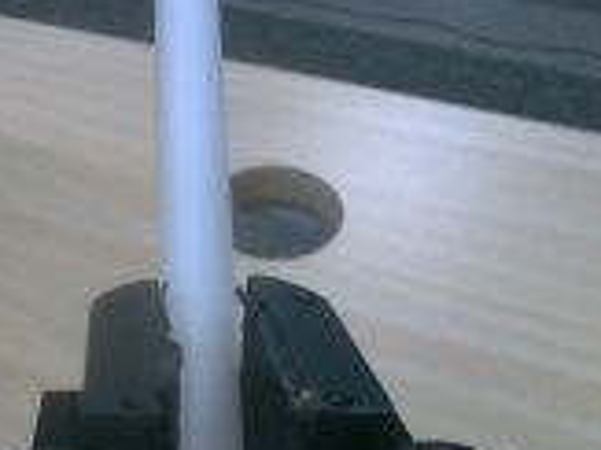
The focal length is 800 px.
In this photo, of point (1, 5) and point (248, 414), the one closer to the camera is point (248, 414).
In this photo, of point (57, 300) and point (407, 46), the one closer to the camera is point (57, 300).
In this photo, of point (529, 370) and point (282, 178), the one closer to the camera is point (529, 370).
